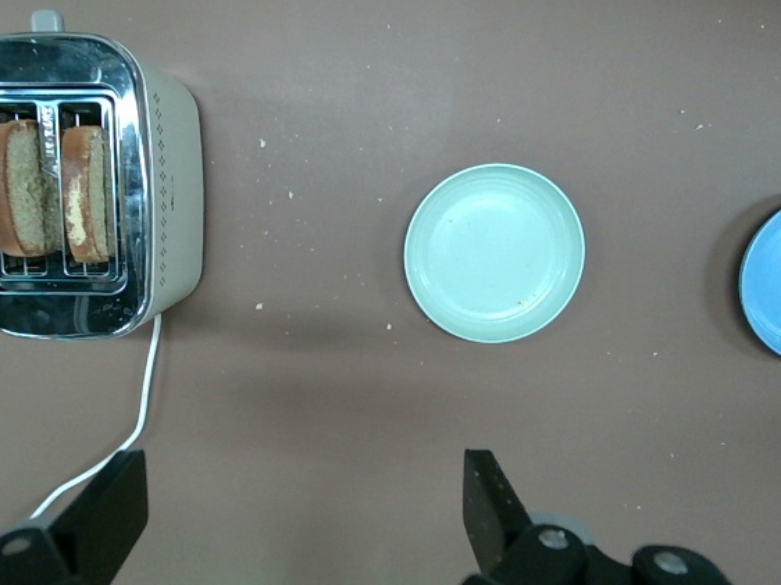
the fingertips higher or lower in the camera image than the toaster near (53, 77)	lower
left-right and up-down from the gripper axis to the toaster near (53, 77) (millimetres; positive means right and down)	-215, -180
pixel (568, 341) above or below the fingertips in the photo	above
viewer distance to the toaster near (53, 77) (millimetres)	418
